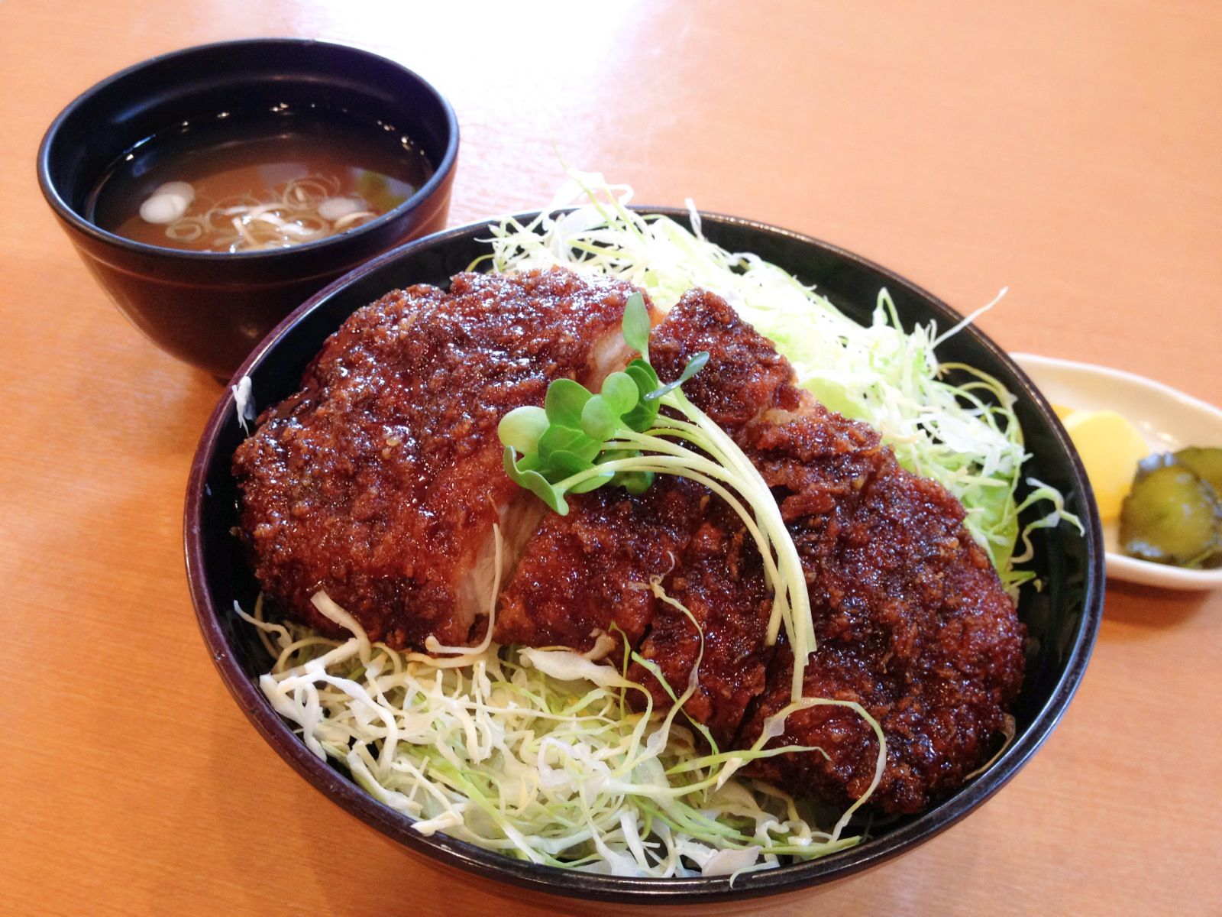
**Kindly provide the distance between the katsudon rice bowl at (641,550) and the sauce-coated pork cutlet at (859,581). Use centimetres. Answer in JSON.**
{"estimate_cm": 4.1}

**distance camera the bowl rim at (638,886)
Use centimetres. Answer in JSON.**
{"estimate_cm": 16.4}

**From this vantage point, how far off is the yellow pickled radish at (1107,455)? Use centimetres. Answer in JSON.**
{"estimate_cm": 28.3}

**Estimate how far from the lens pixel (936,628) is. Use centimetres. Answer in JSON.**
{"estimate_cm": 20.1}

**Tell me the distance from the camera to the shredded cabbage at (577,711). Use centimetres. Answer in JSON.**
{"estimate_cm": 20.2}

